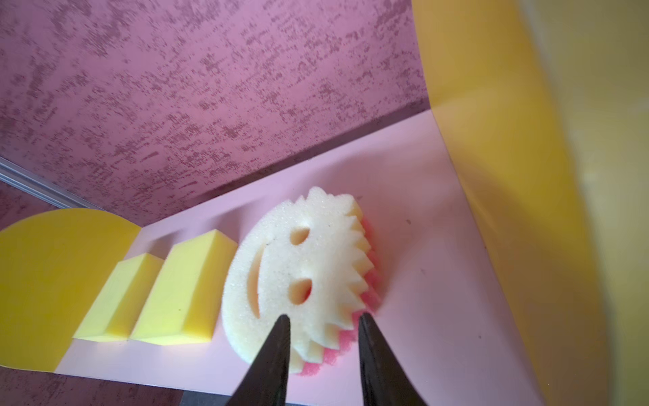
<question>What is the Euclidean distance between point (x=313, y=277) and point (x=423, y=119)? Measure in centimetres.</question>
<answer>16.4cm</answer>
<question>What is the Euclidean distance between point (x=387, y=189) and point (x=111, y=238)? Measure in centimetres.</question>
<answer>44.5cm</answer>
<question>What is the Euclidean distance between point (x=320, y=247) and point (x=392, y=286)? Measure in centimetres.</question>
<answer>5.1cm</answer>
<question>When you look at this picture and think about how far things are from the camera, which would you say is nearer, point (x=387, y=189) or point (x=320, y=247)?</question>
<answer>point (x=320, y=247)</answer>
<question>I need to know which of point (x=111, y=238) and point (x=423, y=119) is farther from the camera.</question>
<answer>point (x=111, y=238)</answer>
